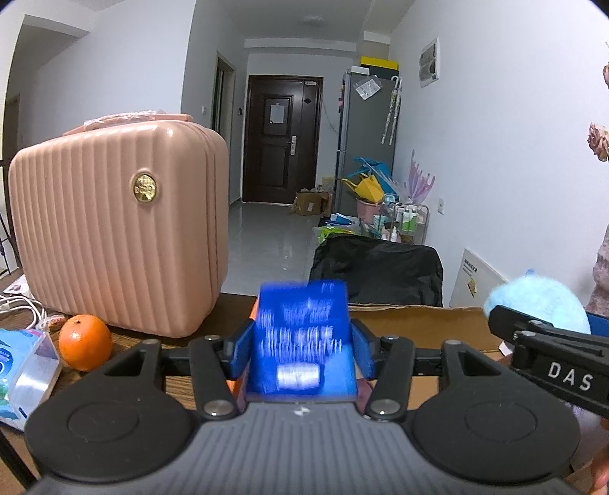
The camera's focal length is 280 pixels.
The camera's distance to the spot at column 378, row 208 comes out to 2.25 meters.
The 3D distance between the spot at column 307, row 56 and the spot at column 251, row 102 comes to 1.18 meters.
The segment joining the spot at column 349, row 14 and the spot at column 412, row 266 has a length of 3.17 meters.
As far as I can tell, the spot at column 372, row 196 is 2.34 meters from the camera.
